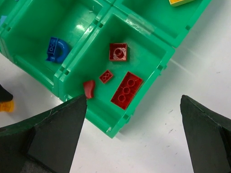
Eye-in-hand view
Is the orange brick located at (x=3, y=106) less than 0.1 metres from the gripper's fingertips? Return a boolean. False
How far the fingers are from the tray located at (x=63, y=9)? The tray located at (x=63, y=9) is 0.290 metres away.
